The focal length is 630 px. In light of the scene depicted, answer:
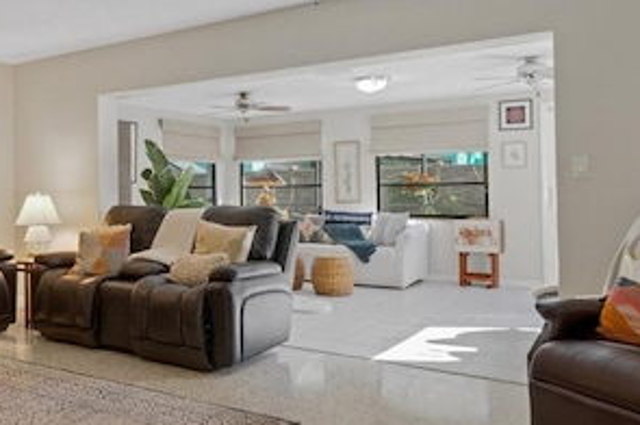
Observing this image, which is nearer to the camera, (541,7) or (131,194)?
(541,7)

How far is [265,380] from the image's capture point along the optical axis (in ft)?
12.6

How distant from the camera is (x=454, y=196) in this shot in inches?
339

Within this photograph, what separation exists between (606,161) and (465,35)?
108 cm

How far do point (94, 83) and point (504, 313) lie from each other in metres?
4.26

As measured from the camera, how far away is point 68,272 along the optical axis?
4.58m

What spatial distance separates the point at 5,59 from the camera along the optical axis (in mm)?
5669

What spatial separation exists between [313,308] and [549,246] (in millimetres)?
3251

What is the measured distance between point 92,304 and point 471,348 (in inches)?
106

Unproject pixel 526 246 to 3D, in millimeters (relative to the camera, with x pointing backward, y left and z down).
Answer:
(-8050, -2264, 366)

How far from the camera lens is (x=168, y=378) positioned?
3767mm

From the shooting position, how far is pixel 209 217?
4.72 metres

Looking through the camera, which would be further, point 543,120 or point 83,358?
point 543,120

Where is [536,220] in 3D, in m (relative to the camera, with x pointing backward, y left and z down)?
(-8.01, -2.37, 0.07)

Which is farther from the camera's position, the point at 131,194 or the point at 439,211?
the point at 439,211

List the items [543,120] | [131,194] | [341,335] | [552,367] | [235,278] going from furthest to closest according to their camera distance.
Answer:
[543,120] → [131,194] → [341,335] → [235,278] → [552,367]

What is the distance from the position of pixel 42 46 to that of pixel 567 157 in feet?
13.9

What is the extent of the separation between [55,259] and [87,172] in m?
1.23

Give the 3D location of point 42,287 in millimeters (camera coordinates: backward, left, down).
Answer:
(-4479, 2083, 571)

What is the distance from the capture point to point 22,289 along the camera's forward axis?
5.52m

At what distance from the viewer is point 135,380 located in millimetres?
3694

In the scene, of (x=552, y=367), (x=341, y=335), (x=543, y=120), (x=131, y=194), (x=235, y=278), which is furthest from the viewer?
(x=543, y=120)

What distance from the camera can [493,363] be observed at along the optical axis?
175 inches
